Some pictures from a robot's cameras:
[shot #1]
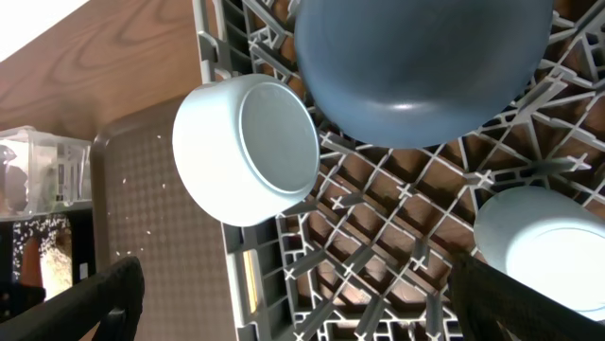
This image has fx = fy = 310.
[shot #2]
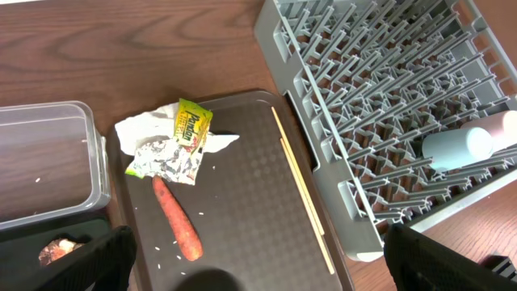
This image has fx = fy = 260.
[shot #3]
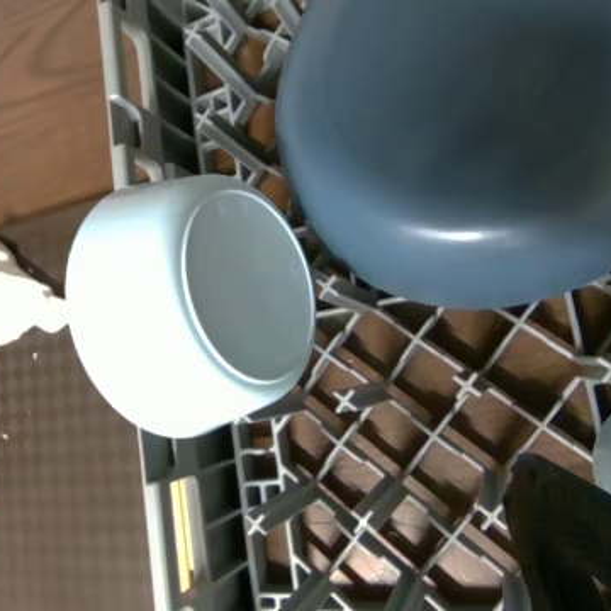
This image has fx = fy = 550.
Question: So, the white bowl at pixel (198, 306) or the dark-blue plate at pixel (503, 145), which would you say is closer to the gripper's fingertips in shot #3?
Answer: the white bowl

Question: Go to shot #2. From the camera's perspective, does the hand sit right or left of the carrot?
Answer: right

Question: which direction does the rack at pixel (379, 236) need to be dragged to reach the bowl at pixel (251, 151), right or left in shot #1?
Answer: left

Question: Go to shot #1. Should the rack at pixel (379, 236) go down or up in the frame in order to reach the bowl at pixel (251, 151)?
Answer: up

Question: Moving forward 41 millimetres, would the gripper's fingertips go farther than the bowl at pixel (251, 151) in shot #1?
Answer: nope

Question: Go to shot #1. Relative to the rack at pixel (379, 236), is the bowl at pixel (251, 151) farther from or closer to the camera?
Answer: closer

